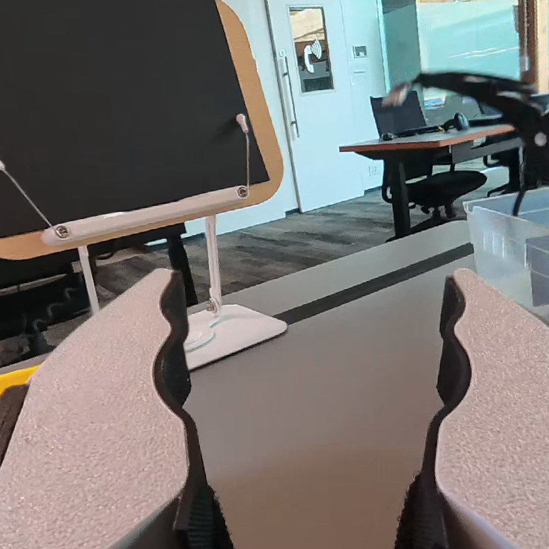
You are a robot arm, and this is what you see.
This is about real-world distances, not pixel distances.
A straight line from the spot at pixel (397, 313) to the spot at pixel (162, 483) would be 0.553 metres long.
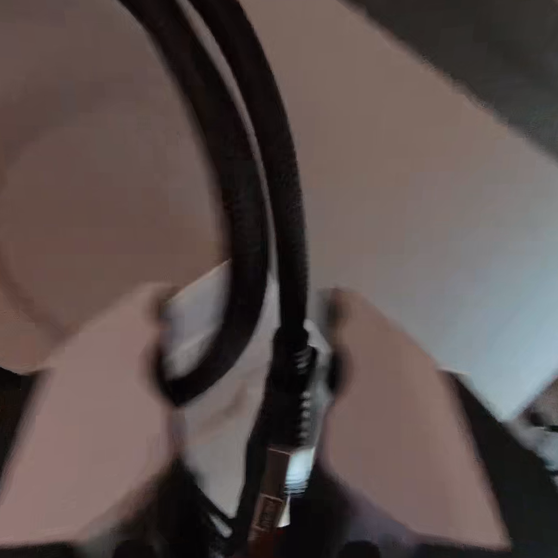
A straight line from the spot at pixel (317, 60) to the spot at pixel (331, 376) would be 0.140 metres long.
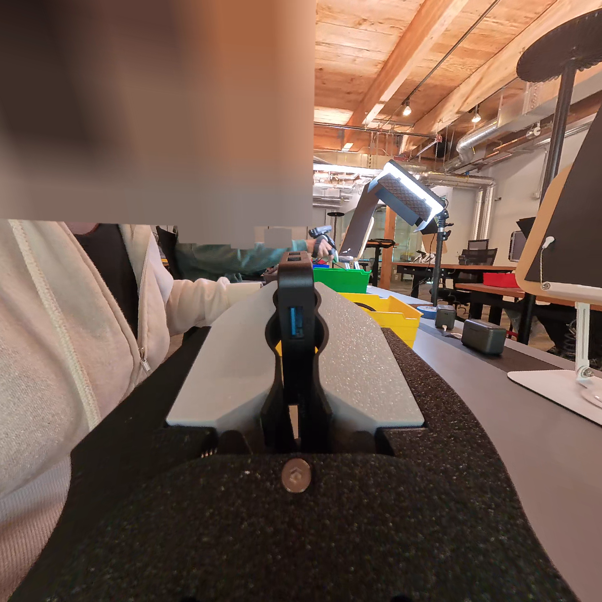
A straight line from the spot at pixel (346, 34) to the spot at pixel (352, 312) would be 4.251 metres long.
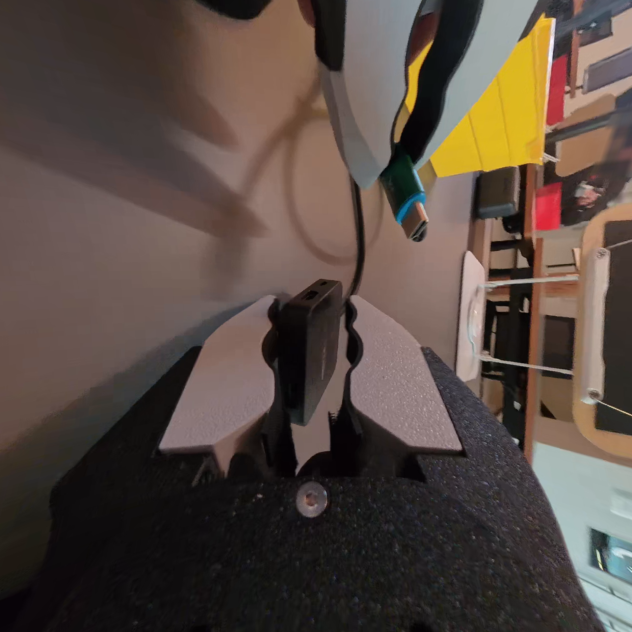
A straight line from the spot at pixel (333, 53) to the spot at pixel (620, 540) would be 5.261 metres long.
